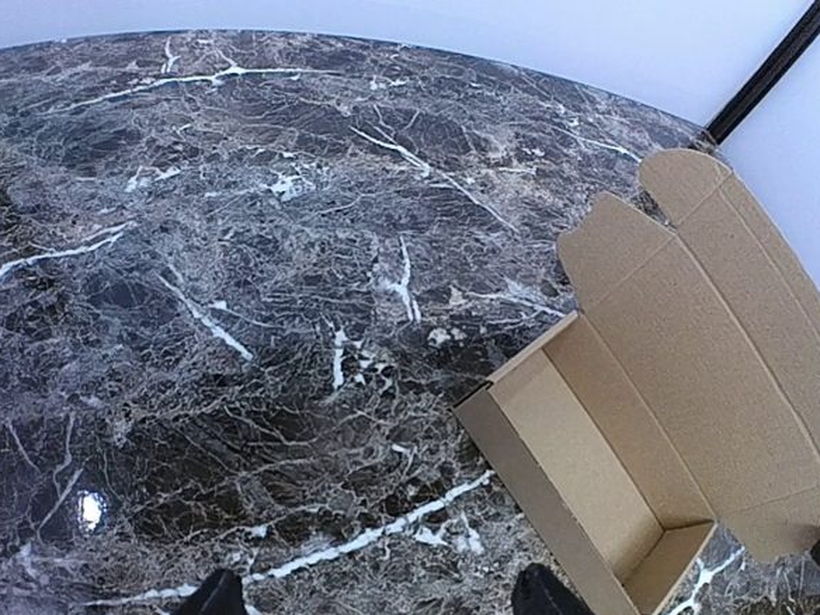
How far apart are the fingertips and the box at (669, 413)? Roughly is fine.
Roughly 24 cm.
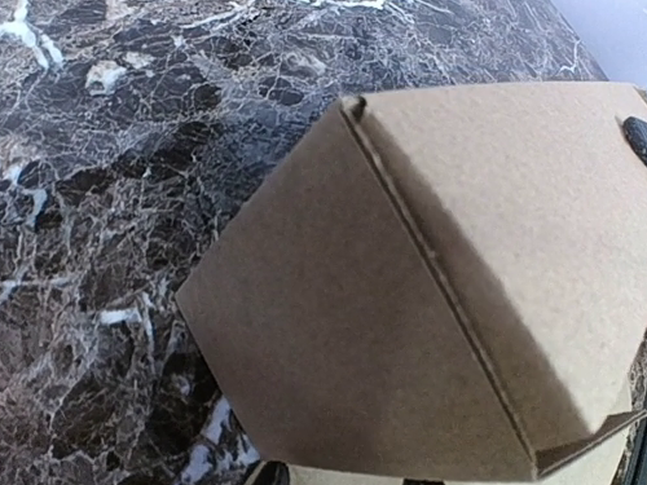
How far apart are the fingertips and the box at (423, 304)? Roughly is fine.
Roughly 6 cm.
